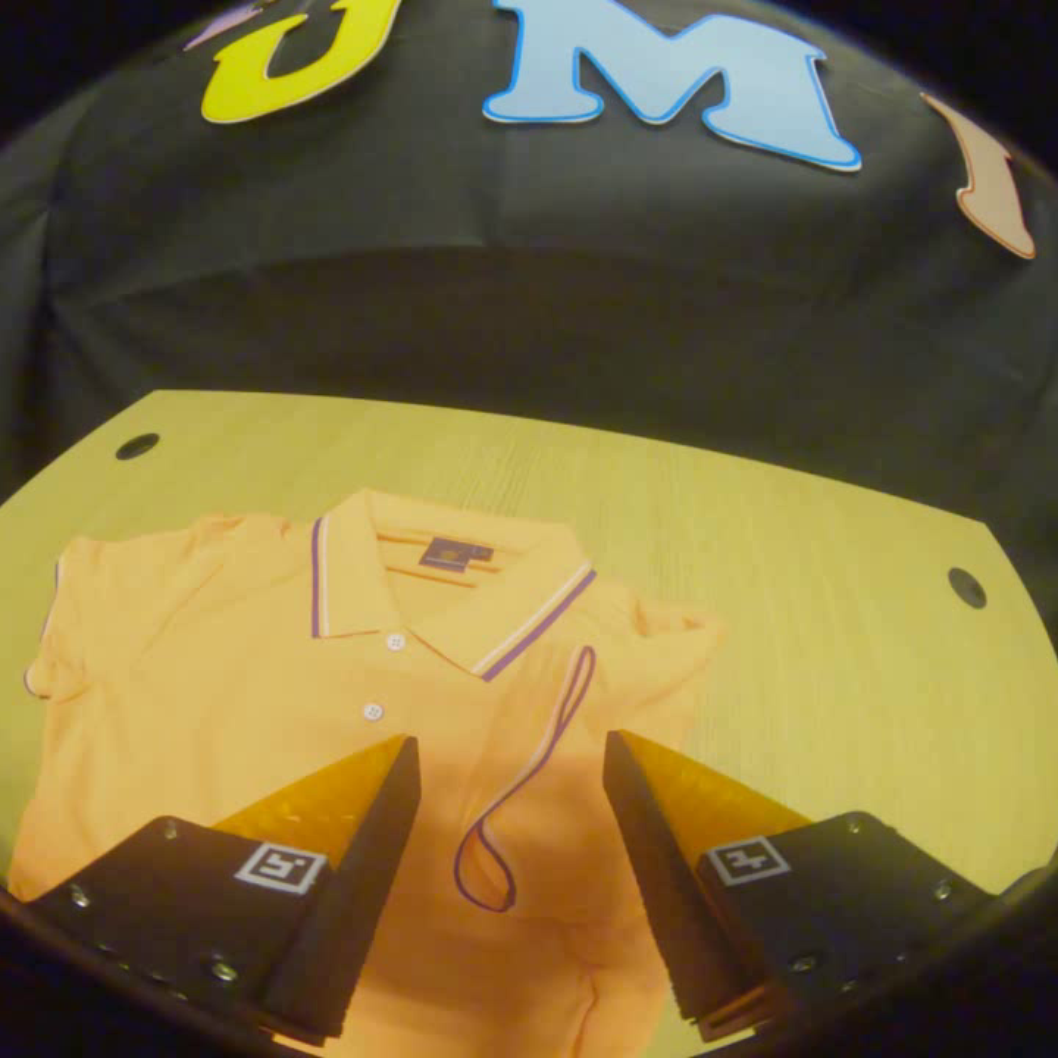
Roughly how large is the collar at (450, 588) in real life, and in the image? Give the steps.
Real size ≈ 14.9 cm
Edges: (312, 564), (563, 609)
Apparent size = √((563 - 312)² + (609 - 564)²) = 255 px
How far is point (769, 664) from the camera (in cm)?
23.2
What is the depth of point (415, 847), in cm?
14.5
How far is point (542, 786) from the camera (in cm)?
16.7
